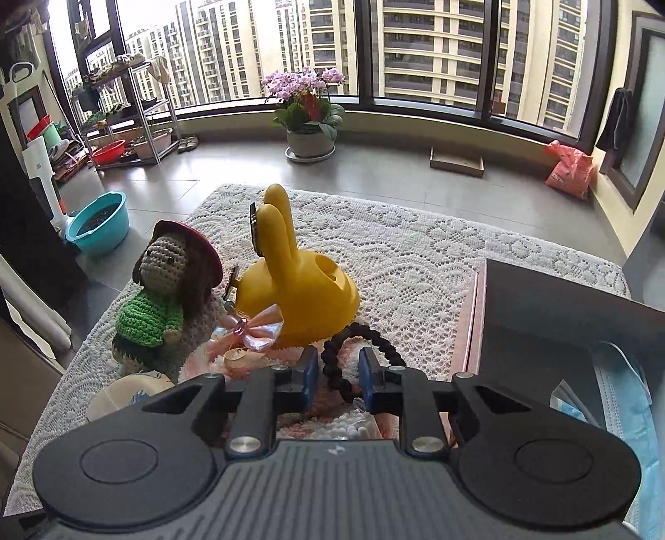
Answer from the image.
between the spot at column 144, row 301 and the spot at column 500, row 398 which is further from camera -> That would be the spot at column 144, row 301.
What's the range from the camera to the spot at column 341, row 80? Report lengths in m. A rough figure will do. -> 1.31 m from the camera.
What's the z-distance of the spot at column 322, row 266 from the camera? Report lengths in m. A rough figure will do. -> Its depth is about 0.22 m.
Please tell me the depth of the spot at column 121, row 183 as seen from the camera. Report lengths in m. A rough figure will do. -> The spot at column 121, row 183 sits about 1.76 m away.
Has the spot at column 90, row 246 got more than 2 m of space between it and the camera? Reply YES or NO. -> NO.
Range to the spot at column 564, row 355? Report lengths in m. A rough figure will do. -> Looks like 0.19 m.
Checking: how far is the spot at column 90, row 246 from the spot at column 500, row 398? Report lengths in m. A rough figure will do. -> Straight line: 1.59 m.
